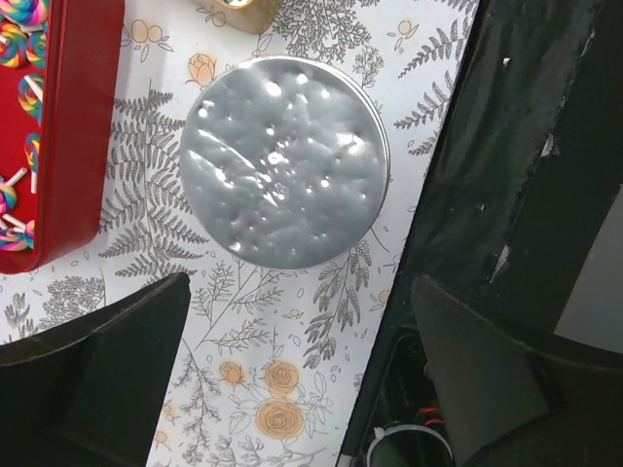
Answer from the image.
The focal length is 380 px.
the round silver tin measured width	82mm
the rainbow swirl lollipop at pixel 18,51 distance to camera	233mm
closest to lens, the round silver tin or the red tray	the round silver tin
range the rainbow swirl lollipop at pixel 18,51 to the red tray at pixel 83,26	69mm
